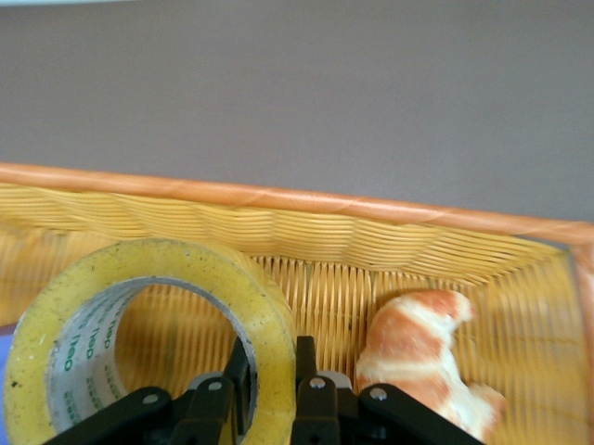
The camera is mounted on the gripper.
Operator: Compute the depth difference, the point at (173, 32) minus the croissant at (418, 357). Use a full sentence.
Robot: The offset in depth of the point at (173, 32) relative to the croissant at (418, 357) is 8.2 cm.
Operator: need distance the point at (485, 412) to the point at (158, 362)
Use a full sentence.
Robot: The estimated distance from the point at (158, 362) to the point at (485, 412) is 21.4 cm.
Operator: How far from the camera would you say the tape at (168, 316) is? Use a full sentence.
Robot: The estimated depth of the tape at (168, 316) from the camera is 24.6 cm.
Operator: whether the point at (403, 430) is farther from the viewer than the point at (31, 140)
Robot: No
